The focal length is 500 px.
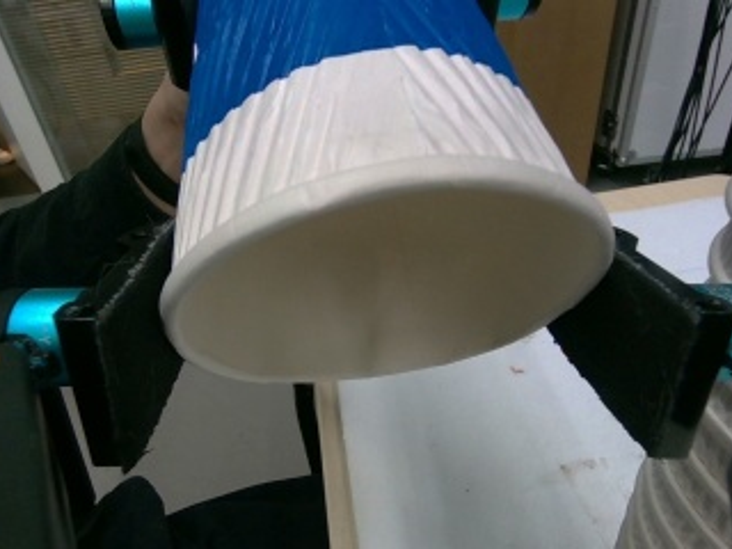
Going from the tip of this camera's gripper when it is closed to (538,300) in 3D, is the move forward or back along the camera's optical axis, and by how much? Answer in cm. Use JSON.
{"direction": "back", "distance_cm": 2.7}

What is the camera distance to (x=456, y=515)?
12.46 inches

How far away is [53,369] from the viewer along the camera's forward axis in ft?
0.216

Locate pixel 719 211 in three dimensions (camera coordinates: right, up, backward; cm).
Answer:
(41.6, 7.5, -61.4)

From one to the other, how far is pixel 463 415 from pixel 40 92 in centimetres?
268.8

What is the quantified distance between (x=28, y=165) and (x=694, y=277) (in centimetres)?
282.0

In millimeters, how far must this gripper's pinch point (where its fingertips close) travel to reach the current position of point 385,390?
312

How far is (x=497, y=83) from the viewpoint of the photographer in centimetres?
7.2

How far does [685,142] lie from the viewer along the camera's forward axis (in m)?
1.299

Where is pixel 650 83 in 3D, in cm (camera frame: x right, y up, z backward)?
(105.1, 70.9, -190.7)

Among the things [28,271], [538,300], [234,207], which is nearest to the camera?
[234,207]

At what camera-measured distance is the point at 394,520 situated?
31.7 centimetres

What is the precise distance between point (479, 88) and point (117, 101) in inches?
107.85

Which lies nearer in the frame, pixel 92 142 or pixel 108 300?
pixel 108 300

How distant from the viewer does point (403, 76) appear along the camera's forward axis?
6.5cm

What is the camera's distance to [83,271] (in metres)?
0.297

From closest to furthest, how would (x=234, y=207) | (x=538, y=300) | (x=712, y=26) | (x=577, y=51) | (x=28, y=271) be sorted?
(x=234, y=207)
(x=538, y=300)
(x=28, y=271)
(x=712, y=26)
(x=577, y=51)

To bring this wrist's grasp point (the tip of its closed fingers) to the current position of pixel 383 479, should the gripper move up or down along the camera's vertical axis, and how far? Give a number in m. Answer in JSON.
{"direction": "down", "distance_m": 0.134}

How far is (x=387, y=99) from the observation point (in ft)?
0.205

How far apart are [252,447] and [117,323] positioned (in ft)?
3.989

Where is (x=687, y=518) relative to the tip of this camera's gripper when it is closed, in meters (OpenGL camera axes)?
(0.080, -0.055, -0.018)

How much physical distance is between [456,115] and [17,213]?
13.80 inches

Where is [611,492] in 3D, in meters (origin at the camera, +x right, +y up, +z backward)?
(0.153, -0.136, -0.320)

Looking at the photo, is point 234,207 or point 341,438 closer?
point 234,207

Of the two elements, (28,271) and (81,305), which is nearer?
(81,305)

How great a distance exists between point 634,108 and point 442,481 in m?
2.048

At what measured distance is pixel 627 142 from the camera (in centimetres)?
204.0
